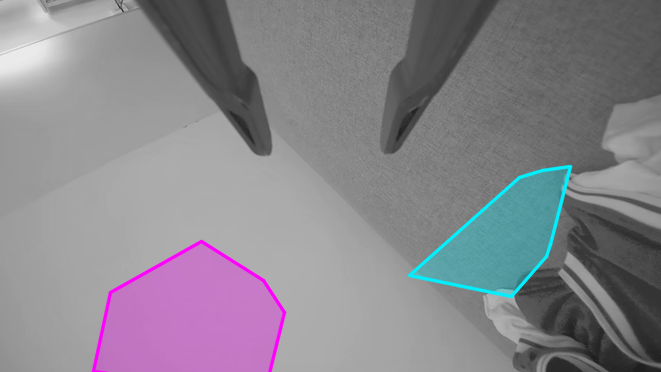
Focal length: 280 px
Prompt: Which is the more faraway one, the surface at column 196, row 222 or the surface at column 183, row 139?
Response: surface at column 183, row 139

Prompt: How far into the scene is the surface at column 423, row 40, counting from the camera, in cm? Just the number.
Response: 6.4

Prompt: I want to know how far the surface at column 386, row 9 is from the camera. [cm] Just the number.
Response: 19.8

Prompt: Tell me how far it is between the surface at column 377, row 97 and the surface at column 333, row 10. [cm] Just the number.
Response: 8.2

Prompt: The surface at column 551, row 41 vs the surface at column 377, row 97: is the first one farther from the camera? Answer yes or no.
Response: No

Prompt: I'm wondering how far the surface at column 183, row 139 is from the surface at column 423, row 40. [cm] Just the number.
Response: 83.1

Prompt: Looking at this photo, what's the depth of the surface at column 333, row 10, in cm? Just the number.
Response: 23.3

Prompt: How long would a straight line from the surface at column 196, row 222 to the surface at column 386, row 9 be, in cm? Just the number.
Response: 57.6

